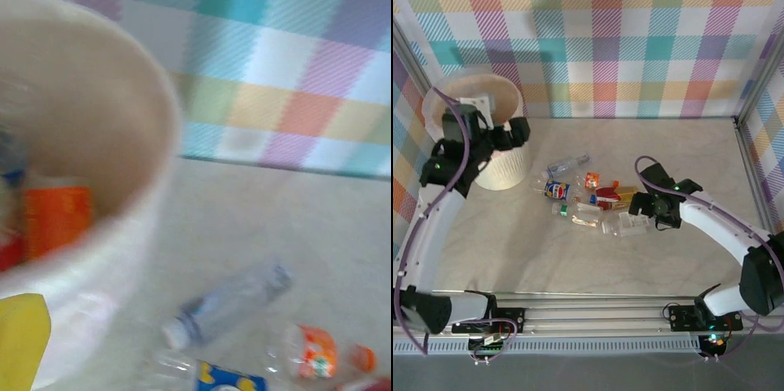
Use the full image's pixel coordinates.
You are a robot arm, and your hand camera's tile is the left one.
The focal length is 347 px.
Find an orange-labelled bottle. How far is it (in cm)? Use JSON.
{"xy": [56, 219], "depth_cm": 30.7}
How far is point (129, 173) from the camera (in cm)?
36.8
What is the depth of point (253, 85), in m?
0.513
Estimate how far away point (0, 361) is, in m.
0.074
